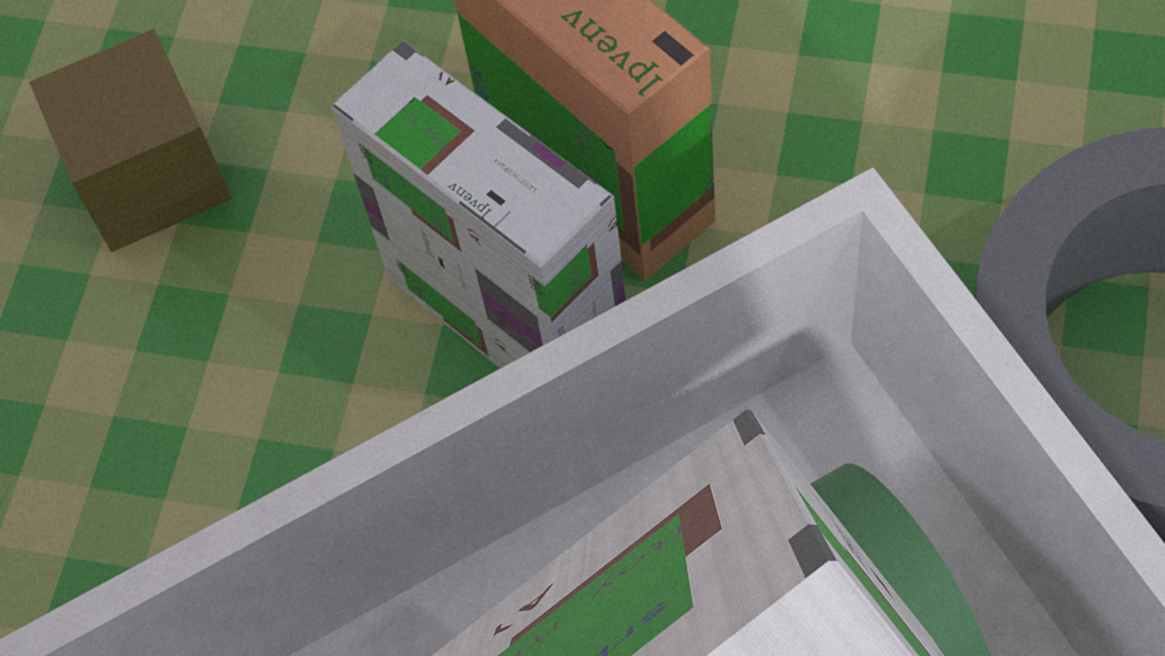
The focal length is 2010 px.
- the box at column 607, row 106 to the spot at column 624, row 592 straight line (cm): 21.4
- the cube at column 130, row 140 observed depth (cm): 56.9
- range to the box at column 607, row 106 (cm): 51.1
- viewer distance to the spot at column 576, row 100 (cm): 52.6
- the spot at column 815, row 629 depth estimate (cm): 24.2
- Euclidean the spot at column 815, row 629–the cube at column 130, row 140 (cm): 37.3
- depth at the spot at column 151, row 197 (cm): 58.6
